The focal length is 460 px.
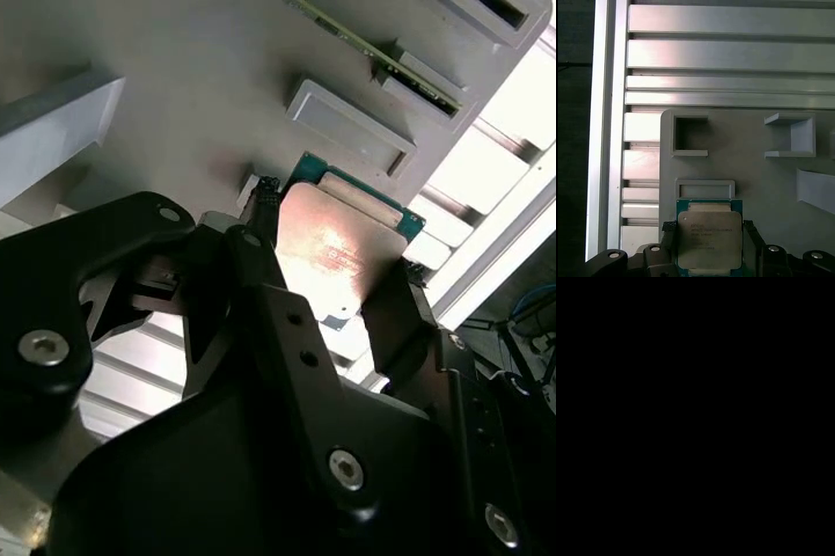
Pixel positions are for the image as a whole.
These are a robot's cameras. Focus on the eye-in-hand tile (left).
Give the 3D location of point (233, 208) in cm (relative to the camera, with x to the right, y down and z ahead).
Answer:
(-2.2, -3.4, 23.2)

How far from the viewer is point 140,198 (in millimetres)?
111

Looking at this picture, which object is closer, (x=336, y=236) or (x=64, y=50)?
(x=336, y=236)

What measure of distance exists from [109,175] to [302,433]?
19.6 cm

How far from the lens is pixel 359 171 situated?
20.8cm

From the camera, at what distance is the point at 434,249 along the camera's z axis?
0.804ft

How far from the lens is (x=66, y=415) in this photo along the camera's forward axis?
69mm

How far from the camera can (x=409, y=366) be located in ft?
0.394

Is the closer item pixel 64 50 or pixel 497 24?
pixel 497 24

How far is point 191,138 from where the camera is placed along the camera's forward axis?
0.214m

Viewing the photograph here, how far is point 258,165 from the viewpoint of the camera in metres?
0.218

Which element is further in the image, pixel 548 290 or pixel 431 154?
pixel 548 290

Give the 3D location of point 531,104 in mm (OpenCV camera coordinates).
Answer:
(114, -78, 200)

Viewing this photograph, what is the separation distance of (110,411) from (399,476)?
302 mm

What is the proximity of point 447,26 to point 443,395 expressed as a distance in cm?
15.6

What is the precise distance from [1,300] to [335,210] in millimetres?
94

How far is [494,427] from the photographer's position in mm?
86
